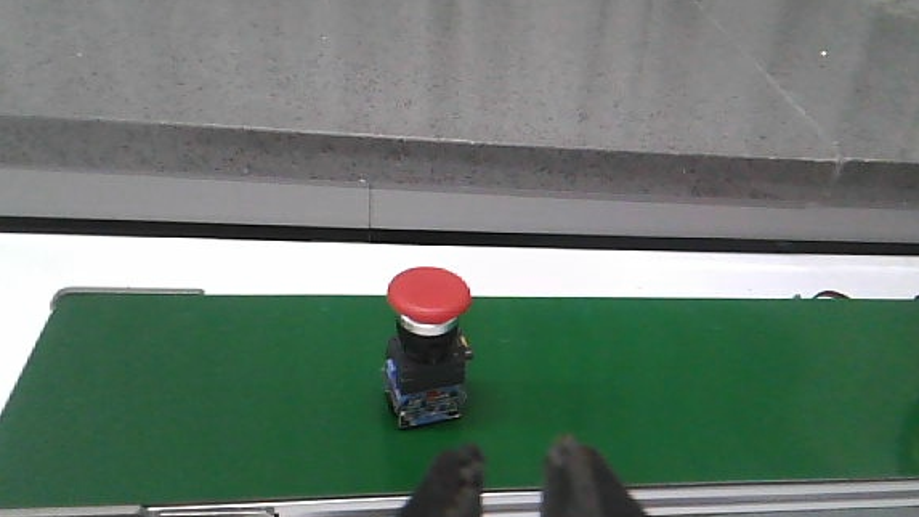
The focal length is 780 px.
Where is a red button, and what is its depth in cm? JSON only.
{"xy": [430, 296], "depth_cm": 35.2}
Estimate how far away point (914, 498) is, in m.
0.41
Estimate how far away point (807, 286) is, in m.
0.65
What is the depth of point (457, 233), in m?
0.65
